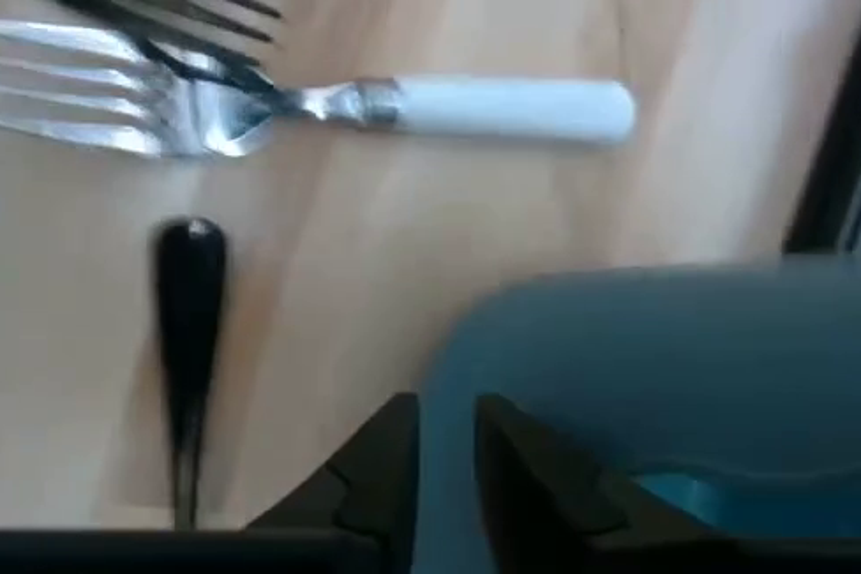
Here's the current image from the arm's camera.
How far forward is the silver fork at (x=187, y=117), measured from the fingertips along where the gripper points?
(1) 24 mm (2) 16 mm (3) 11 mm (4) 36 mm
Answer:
(4)
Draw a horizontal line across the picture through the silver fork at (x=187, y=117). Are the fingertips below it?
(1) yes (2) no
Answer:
(1)
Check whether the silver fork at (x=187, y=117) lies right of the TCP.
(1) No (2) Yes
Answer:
(1)
